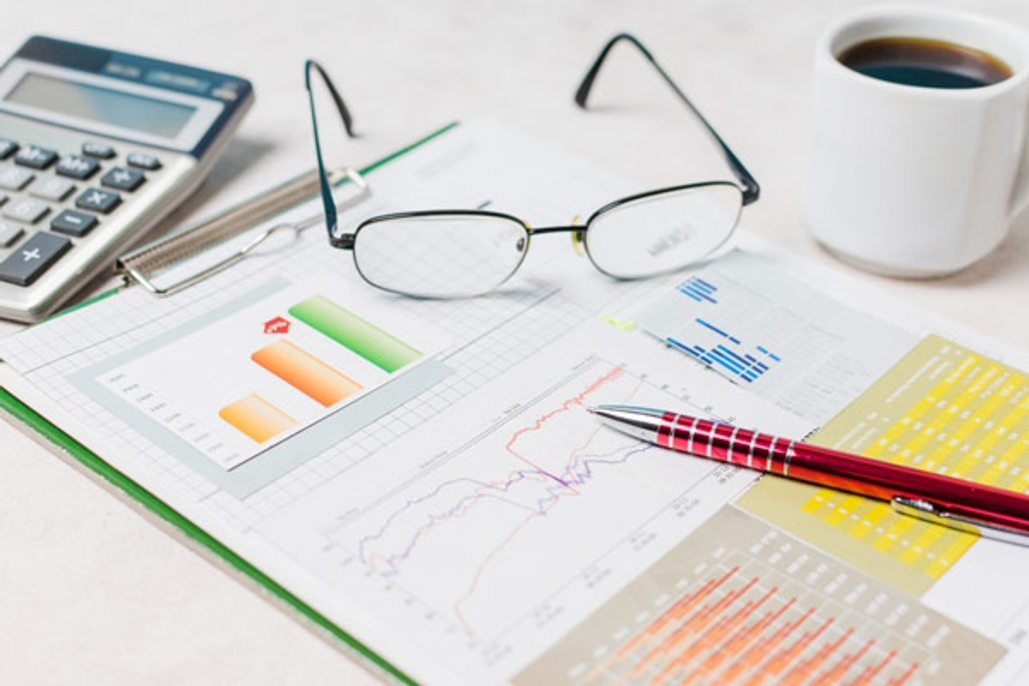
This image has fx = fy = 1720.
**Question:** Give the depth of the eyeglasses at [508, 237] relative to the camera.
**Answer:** About 55.5 centimeters

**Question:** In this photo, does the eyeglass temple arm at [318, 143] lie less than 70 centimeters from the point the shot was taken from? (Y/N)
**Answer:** Y

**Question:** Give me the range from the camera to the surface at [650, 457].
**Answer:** About 48.5 centimeters

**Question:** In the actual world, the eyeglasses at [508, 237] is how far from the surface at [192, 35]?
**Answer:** About 22.5 centimeters

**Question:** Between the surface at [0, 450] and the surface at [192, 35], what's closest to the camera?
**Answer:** The surface at [0, 450]

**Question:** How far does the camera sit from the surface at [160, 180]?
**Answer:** About 58.4 centimeters

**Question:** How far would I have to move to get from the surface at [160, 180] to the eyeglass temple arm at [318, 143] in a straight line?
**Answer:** About 5.8 centimeters

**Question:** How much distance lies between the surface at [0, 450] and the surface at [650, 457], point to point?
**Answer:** About 18.7 centimeters

